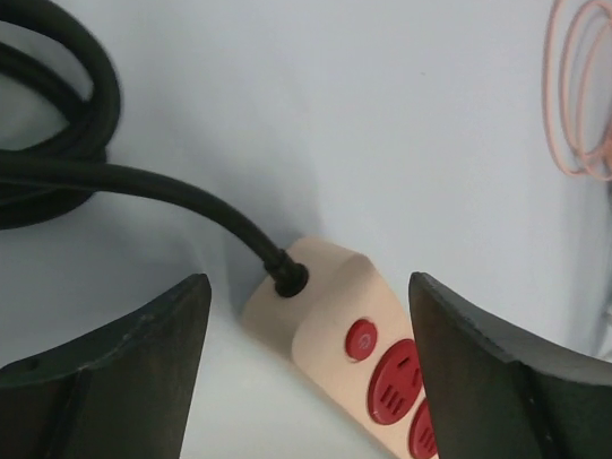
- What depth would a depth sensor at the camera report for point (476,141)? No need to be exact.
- 25 cm
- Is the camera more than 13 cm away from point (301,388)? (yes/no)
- yes
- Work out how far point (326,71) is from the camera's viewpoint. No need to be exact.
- 17 cm
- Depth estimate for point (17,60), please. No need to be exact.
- 11 cm
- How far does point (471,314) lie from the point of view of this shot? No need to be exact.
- 11 cm
